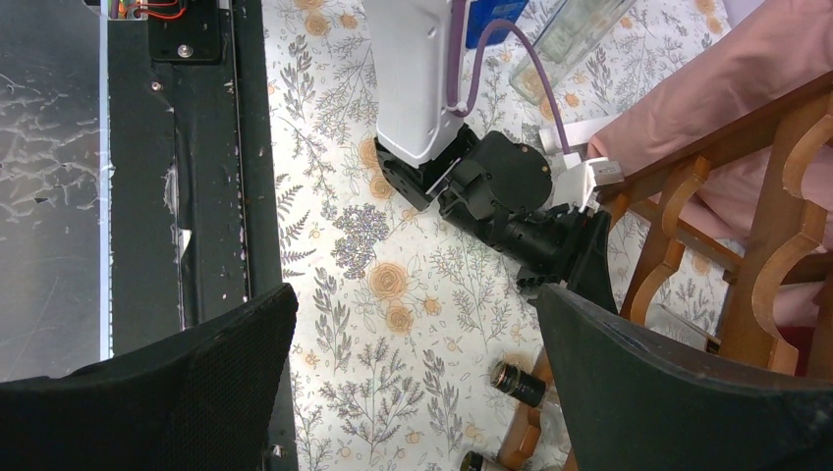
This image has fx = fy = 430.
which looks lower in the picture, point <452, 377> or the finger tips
point <452, 377>
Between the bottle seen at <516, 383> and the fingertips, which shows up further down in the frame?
the bottle seen at <516, 383>
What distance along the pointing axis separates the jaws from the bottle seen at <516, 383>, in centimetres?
8.0
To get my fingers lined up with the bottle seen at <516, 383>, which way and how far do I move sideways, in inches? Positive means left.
-3.8
